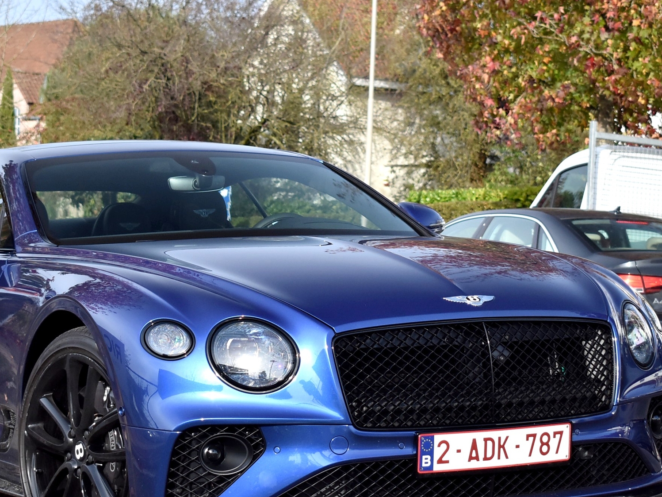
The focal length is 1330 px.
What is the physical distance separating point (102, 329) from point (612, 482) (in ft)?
5.83

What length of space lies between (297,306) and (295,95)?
3052 cm

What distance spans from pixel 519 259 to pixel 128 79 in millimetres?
28981

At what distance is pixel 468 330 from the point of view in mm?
4265

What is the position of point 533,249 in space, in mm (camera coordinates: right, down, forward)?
(807, 5, 5381)

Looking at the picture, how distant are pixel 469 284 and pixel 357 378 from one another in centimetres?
57

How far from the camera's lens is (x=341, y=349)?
4103 millimetres

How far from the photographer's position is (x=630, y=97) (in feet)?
64.1

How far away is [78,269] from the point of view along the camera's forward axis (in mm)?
4660

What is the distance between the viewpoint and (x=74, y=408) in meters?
4.48

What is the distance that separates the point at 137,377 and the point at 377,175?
140 feet

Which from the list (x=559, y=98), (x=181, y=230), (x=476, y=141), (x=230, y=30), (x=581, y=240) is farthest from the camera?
(x=476, y=141)

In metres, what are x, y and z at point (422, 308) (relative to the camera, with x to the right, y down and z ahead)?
(0.29, 0.19, 4.23)

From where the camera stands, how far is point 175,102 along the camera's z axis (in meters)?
33.4

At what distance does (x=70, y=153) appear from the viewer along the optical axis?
227 inches

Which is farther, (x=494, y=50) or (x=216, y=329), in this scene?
(x=494, y=50)

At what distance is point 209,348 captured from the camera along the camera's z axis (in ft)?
13.3

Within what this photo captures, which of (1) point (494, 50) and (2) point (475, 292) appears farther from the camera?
(1) point (494, 50)

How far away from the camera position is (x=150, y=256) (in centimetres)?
468

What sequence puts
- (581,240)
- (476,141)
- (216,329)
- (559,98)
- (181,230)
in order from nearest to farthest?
(216,329)
(181,230)
(581,240)
(559,98)
(476,141)

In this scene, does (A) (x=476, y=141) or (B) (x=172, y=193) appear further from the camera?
(A) (x=476, y=141)

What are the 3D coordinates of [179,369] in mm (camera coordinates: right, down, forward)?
(-459, 368, 4031)

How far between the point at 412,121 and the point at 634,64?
77.1ft
